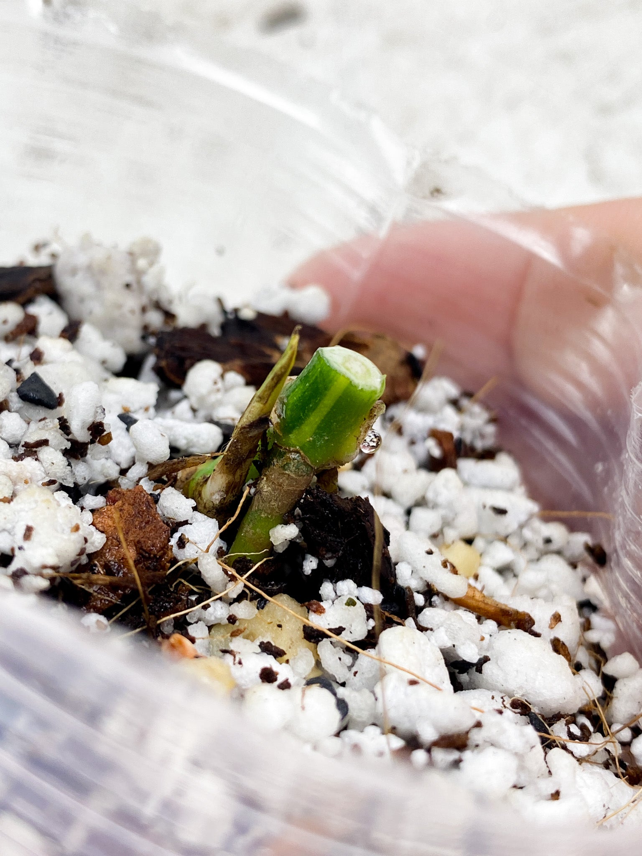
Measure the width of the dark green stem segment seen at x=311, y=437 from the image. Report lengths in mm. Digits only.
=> 8
